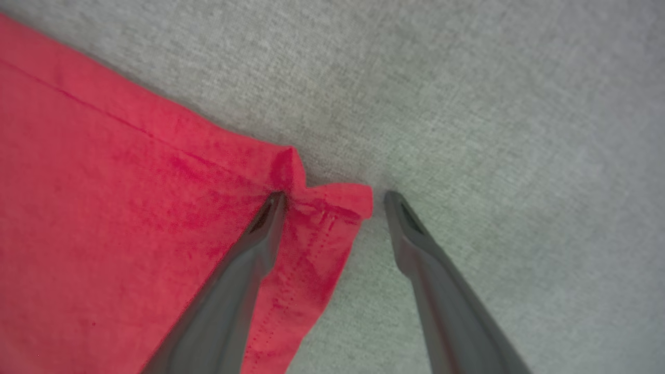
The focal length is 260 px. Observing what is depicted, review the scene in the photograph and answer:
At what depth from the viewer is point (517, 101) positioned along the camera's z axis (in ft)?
0.262

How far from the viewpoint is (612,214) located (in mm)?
90

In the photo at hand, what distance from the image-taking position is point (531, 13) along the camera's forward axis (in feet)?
0.234

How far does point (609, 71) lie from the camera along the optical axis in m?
0.075

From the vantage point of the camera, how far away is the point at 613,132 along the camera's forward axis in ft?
0.266

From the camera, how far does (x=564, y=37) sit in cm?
7.3
